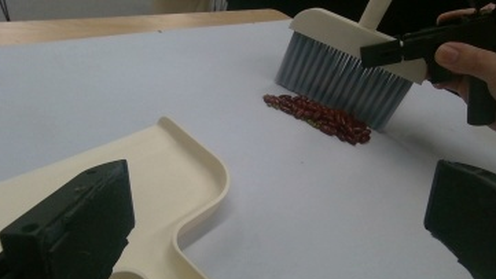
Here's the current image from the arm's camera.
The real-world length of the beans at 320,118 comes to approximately 4.5 inches.
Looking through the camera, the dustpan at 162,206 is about 8.2 inches away.
